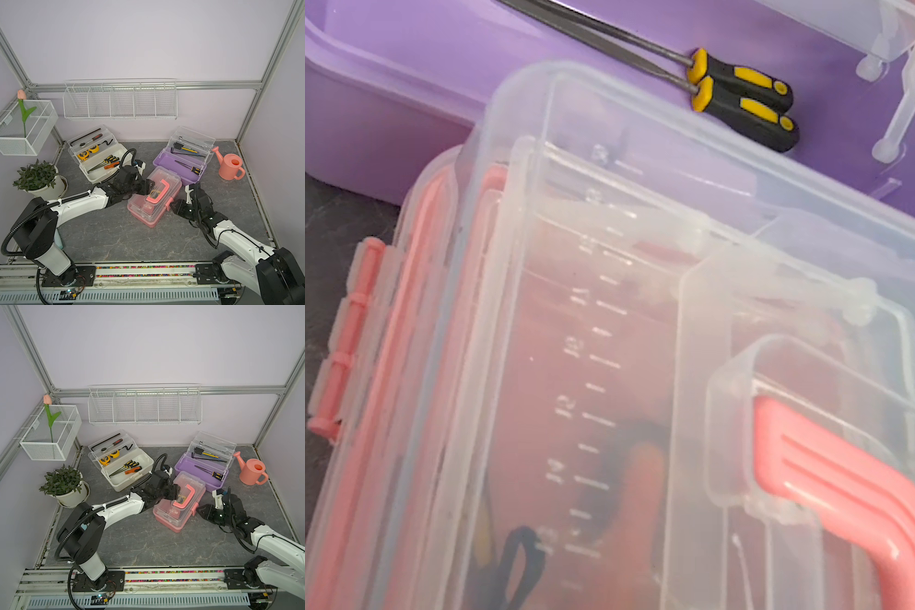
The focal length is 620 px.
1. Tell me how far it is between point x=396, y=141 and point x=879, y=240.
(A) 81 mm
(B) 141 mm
(B)
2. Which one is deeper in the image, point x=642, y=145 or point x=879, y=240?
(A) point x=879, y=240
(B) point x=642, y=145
(A)
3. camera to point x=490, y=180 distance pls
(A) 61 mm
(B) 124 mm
(B)
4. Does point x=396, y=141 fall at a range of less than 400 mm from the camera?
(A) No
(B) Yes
(B)
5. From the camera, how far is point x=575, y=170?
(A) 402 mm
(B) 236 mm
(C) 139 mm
(C)
